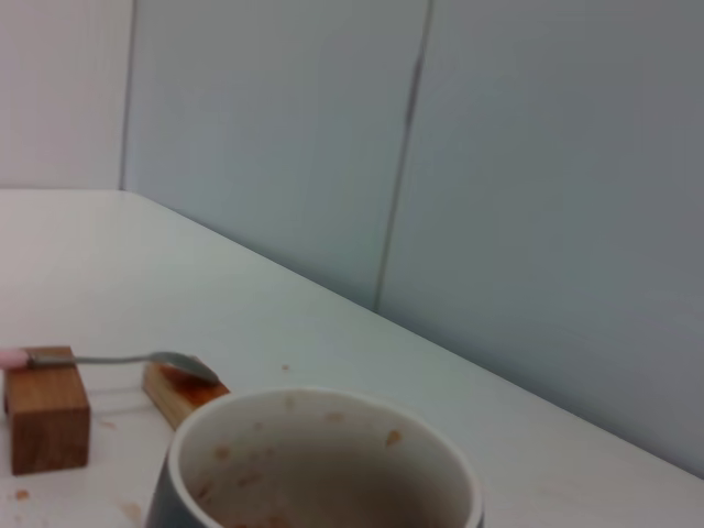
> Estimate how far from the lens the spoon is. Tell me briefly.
The spoon has a depth from the camera of 0.355 metres.
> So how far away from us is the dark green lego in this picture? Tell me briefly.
There isn't a dark green lego in this view.
